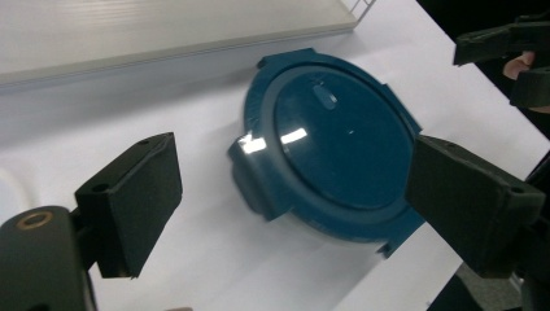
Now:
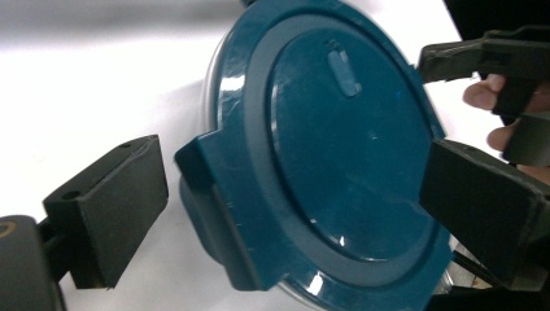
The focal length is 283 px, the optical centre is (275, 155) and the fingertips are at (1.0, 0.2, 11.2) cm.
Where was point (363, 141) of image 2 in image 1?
[342, 135]
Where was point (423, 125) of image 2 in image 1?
[397, 121]
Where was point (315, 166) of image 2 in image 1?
[311, 154]
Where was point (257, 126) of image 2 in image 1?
[269, 132]
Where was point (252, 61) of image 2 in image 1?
[263, 99]
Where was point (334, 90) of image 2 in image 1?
[318, 107]
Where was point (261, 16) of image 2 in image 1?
[267, 74]
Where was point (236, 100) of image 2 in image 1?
[256, 119]
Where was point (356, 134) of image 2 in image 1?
[336, 131]
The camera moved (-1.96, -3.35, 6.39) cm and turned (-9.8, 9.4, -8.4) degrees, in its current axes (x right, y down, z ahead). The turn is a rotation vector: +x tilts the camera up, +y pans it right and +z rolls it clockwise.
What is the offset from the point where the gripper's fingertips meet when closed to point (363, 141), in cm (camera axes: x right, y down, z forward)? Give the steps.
Same point in image 1: (342, 135)
Lens distortion: small
Corrected for the turn = (342, 135) rotated by (9.8, -9.4, 8.4) degrees = (301, 93)
Parallax in x = 301 - 363 = -62 px
Pixels from centre = 301 - 275 = 26 px
Depth = (focal length × move right - pixels from centre × move ahead) / parallax = (283 × (-1.96) - 26 × 6.39) / (-62) = (-554.68 - 166.14) / (-62) = -720.82 / (-62) = 11.6 cm
Right of the camera = (x - centre x) × depth / focal length = (363 - 275) × 11.6 / 283 = 3.6 cm
Down from the camera = (y - centre y) × depth / focal length = (141 - 155) × 11.6 / 283 = -0.6 cm
From the fingertips = (right, down, depth) - fingertips = (3.6, -0.6, 11.6) - (1.0, 0.2, 11.2) = (2.6, -0.8, 0.4) cm
Between the fingers? maybe
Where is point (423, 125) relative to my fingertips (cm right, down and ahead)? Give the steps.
Same point in image 1: (397, 121)
Lens distortion: small
Corrected for the turn = (397, 121) rotated by (9.8, -9.4, 8.4) degrees = (355, 89)
Parallax in x = 355 - 423 = -68 px
Pixels from centre = 355 - 275 = 80 px
Depth = (focal length × move right - pixels from centre × move ahead) / parallax = (283 × (-1.96) - 80 × 6.39) / (-68) = (-554.68 - 511.2) / (-68) = -1065.88 / (-68) = 15.7 cm
Right of the camera = (x - centre x) × depth / focal length = (423 - 275) × 15.7 / 283 = 8.2 cm
Down from the camera = (y - centre y) × depth / focal length = (125 - 155) × 15.7 / 283 = -1.7 cm
From the fingertips = (right, down, depth) - fingertips = (8.2, -1.7, 15.7) - (1.0, 0.2, 11.2) = (7.2, -1.9, 4.5) cm
Between the fingers? no
